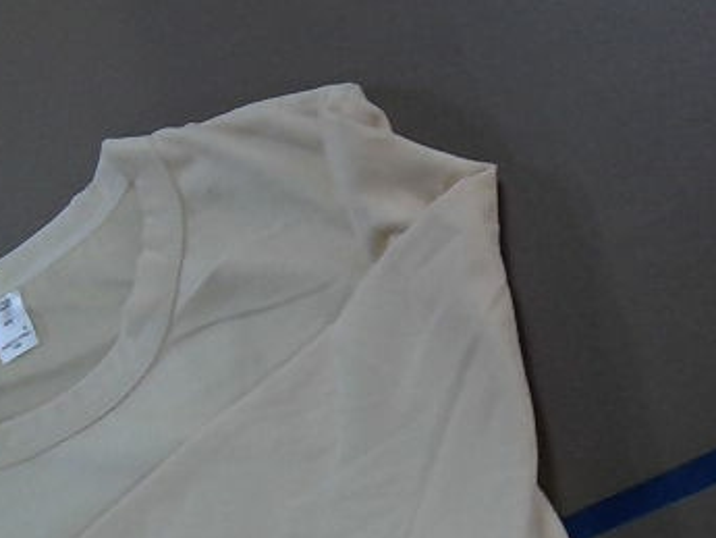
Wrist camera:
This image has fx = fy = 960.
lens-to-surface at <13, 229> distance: 0.426 m
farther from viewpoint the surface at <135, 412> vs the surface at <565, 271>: The surface at <135, 412>
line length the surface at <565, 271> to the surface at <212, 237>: 0.139 m
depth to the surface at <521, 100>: 0.330 m
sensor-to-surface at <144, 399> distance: 0.387 m
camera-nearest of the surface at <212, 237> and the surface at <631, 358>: The surface at <631, 358>
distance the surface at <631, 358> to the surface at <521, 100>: 0.096 m
